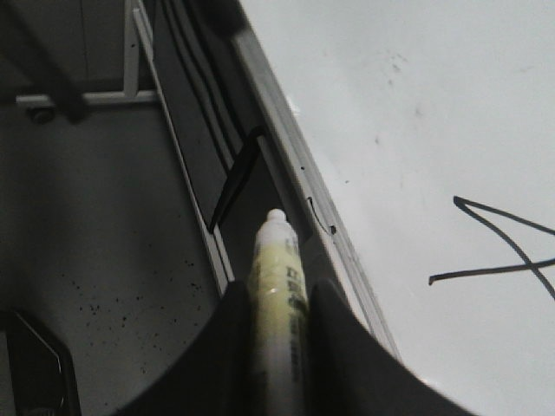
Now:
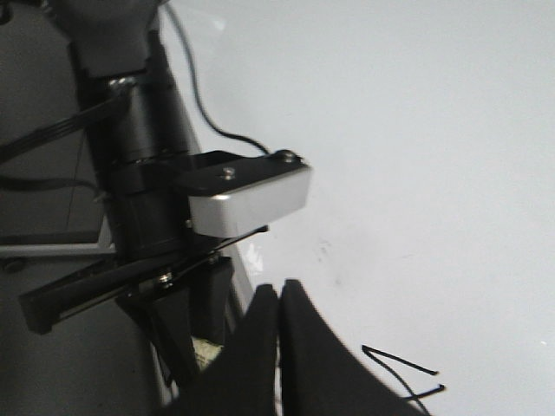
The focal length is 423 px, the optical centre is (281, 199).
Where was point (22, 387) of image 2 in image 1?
[72, 232]
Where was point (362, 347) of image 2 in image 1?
[455, 199]
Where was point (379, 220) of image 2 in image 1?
[486, 20]
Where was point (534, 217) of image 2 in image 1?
out of view
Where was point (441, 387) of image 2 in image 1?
out of view
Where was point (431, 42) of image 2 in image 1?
out of view
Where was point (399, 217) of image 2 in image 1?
[519, 14]
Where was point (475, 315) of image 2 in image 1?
out of view
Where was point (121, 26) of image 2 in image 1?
moved
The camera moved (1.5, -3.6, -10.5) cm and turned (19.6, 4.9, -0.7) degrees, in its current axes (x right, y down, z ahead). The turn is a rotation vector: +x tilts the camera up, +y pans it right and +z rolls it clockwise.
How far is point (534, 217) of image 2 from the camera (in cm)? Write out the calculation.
In image 1: out of view, so can't triangulate
Depth by eye ≈ 38.8 cm
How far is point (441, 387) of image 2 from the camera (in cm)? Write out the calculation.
In image 1: out of view, so can't triangulate
Depth by eye ≈ 34.1 cm
